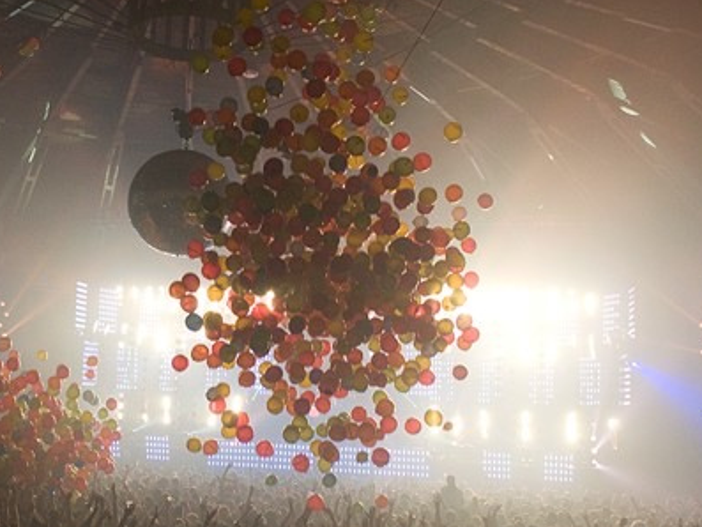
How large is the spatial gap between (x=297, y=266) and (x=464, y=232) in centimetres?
169

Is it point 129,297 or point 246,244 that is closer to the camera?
point 246,244

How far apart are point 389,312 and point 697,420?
40.9 ft

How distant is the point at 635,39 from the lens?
8.33 m

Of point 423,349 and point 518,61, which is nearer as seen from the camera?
point 423,349

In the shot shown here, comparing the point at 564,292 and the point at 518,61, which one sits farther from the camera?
the point at 564,292

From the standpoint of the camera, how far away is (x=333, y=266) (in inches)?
253

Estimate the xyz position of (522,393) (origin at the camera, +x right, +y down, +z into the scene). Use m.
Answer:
(4.16, 3.21, 19.38)

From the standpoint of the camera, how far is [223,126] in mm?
6505

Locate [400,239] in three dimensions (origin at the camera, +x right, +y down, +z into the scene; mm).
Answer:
(409, -200, 6679)

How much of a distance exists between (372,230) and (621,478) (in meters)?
13.3

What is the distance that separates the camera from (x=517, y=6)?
25.9 ft

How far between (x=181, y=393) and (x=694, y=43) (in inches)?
617

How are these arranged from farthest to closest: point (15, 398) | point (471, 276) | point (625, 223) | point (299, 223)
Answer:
point (625, 223), point (15, 398), point (471, 276), point (299, 223)

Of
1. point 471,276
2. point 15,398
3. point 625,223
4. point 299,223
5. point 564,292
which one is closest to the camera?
point 299,223

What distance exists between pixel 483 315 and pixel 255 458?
708 cm

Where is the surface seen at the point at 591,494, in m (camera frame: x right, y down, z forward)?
(4.64, 4.51, 15.46)

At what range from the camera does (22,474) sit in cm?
867

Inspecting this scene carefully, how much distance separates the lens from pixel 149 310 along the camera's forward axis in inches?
786

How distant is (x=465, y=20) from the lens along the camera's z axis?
8.23 m

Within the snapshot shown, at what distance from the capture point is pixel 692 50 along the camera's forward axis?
27.4 ft

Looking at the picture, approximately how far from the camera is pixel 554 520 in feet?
27.2

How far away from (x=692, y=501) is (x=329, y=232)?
1076 centimetres
